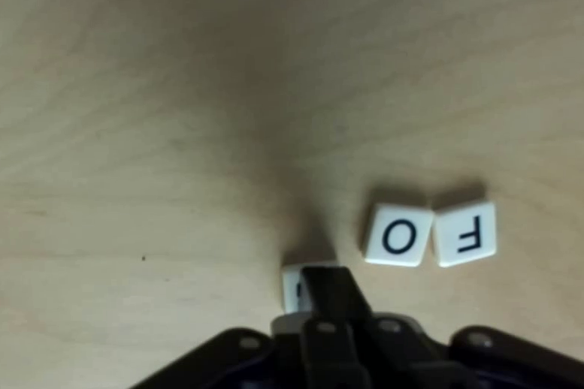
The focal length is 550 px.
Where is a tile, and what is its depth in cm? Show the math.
Position in the image: (464, 230)
Opposite edges: (434, 240), (495, 227)
Span in pixels = √((495 − 434)² + (240 − 227)²) = 62 px
Physical span ≈ 1.9 cm
Distance = focal length × physical span / span in pixels = 550 × 1.9 / 62 = 16.9 cm
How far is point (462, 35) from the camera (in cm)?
15.2
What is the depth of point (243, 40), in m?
0.145
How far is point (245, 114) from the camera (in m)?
0.153
